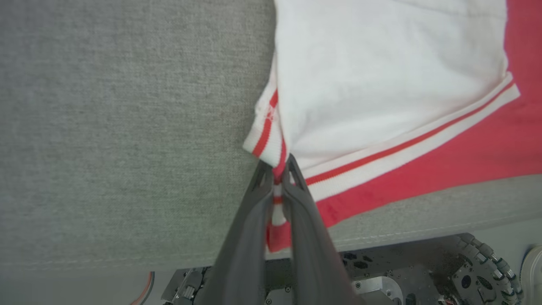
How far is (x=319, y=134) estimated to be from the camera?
106 mm

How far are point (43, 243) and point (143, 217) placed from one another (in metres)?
0.053

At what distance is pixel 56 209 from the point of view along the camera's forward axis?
9.4cm

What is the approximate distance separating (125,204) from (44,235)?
0.147 feet

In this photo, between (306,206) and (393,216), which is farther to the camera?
(393,216)

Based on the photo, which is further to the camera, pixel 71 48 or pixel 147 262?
pixel 147 262

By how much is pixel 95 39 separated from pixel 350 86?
4.61 inches

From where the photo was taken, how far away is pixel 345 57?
0.100 metres

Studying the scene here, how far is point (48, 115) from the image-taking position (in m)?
0.087

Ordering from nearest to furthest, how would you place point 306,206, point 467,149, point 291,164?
point 306,206 < point 291,164 < point 467,149

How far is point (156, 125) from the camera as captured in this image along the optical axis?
3.76 inches

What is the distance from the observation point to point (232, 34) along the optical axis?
9.7 centimetres

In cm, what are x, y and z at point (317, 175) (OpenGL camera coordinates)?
(2.5, -1.6, -10.9)

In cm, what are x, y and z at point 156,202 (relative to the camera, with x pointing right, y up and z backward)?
(-5.7, -2.8, -10.2)

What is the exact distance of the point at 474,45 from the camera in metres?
0.108

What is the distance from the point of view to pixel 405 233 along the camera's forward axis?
12.8 centimetres

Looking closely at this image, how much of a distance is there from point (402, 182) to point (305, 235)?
0.288 feet

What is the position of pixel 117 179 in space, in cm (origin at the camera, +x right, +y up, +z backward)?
(-7.3, -1.6, -9.6)

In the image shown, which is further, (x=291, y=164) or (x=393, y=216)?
(x=393, y=216)

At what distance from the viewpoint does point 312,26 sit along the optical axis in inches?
3.82

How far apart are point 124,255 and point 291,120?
0.112 metres

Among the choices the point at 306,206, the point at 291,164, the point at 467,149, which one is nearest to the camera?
the point at 306,206
